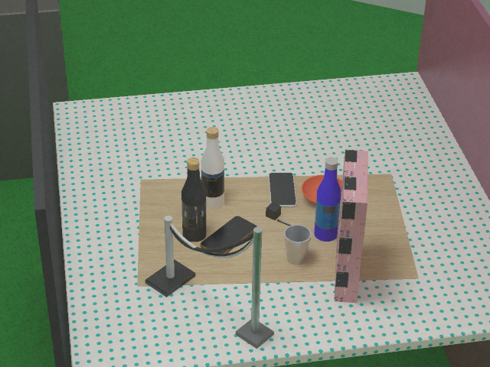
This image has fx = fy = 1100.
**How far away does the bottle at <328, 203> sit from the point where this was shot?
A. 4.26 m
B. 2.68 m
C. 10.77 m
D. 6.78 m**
B

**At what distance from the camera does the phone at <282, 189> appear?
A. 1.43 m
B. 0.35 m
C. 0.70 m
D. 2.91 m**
D

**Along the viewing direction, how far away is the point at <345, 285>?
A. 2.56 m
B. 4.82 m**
A

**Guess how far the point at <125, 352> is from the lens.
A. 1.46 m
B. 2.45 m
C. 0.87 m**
B

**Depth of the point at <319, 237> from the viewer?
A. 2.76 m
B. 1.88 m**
A

